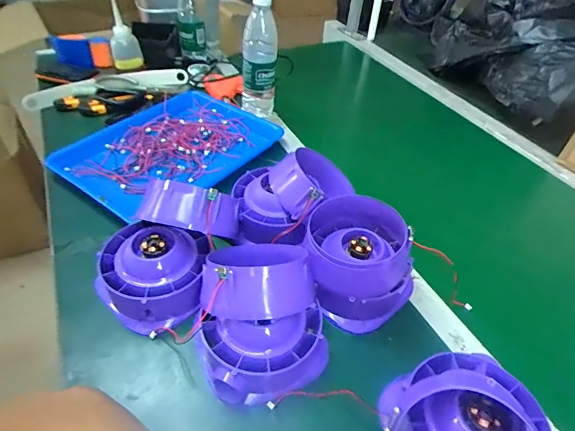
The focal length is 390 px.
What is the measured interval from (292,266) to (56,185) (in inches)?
16.97

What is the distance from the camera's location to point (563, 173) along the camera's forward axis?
2.358 feet

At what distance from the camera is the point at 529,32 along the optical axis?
2.467 feet

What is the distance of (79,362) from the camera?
1.310ft

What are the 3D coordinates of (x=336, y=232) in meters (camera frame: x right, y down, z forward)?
(0.063, 0.022, 0.507)

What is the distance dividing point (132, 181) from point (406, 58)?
1.064 metres

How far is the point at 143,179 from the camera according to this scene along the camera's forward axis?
2.059ft

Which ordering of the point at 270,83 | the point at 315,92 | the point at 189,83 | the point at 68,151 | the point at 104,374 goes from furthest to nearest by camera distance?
the point at 315,92
the point at 189,83
the point at 270,83
the point at 68,151
the point at 104,374

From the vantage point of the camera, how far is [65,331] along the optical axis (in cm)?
43.1

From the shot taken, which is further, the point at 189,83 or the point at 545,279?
the point at 189,83

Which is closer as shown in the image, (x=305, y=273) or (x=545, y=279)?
(x=305, y=273)

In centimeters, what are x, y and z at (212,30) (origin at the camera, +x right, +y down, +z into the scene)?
(-18.6, -45.9, 96.4)

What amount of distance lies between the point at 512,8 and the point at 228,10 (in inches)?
30.61

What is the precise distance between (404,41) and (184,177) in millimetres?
1014

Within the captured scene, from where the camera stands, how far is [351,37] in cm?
117.7

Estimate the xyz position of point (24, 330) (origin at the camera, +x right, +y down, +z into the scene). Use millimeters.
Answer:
(-973, 425, 1440)

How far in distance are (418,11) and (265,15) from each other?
745 millimetres

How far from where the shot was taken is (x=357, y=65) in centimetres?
123.2

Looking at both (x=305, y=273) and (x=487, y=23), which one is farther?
(x=487, y=23)

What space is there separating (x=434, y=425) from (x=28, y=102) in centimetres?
80.7

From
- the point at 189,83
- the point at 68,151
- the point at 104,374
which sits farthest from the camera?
the point at 189,83

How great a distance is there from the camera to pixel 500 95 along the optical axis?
0.819 metres

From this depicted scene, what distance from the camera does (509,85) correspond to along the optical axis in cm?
77.5
